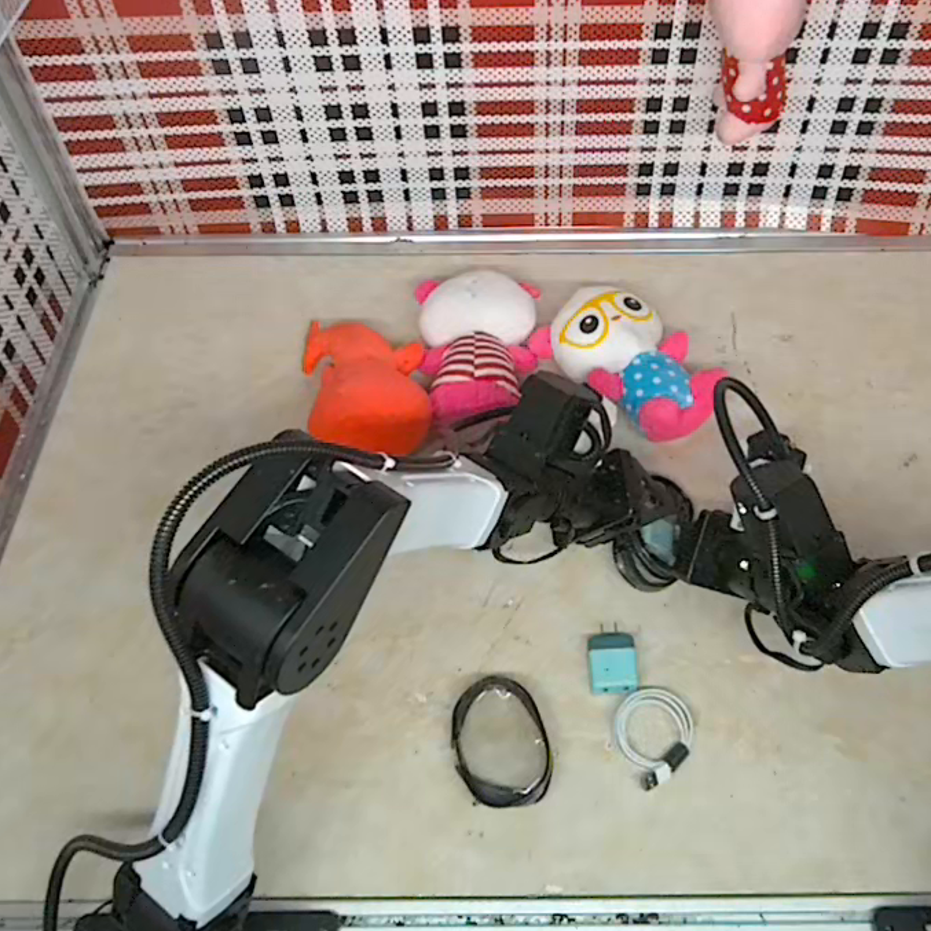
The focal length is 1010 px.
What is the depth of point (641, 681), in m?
0.88
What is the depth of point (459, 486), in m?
0.70
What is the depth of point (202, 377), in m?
1.12
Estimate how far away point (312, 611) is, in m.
0.54
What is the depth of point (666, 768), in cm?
83.2
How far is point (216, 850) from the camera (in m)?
0.62
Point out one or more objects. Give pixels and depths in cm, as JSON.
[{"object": "white coiled cable", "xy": [658, 772], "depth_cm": 82.8}, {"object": "teal charger bottom", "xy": [614, 660], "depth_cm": 88.2}]
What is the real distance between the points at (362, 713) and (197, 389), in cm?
41.7
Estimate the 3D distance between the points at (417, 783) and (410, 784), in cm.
0.6
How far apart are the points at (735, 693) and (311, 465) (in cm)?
48.6
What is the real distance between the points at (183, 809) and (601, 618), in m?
0.43
